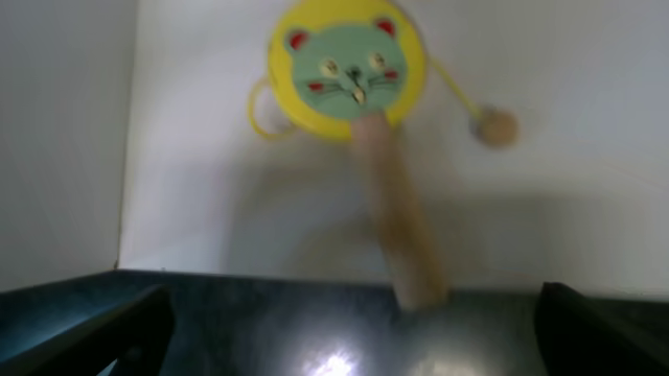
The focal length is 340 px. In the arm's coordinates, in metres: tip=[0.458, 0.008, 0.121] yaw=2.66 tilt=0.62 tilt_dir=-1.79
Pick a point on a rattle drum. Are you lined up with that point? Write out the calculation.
Rattle drum: pixel (348, 71)
Spot straight below the gripper: (348, 294)
Offset right in the image: about 0.002 m
Offset up in the image: about 0.076 m
Image right, in the arm's axes = (cos(yaw), sin(yaw)) = (cos(2.66), sin(2.66)) = (-0.886, 0.463)
Image up, in the arm's axes = (-sin(yaw), cos(yaw)) = (-0.463, -0.886)
Move = offset right * image right + offset up * image up = 0.002 * (-0.886, 0.463) + 0.076 * (-0.463, -0.886) = (-0.037, -0.066) m
New position = tip + move = (0.458, 0.008) + (-0.037, -0.066) = (0.421, -0.058) m
Length of the move = sqrt((-0.037)^2 + (-0.066)^2) = 0.076 m
Lined up (within 0.02 m)? 0.076 >= 0.02, so no
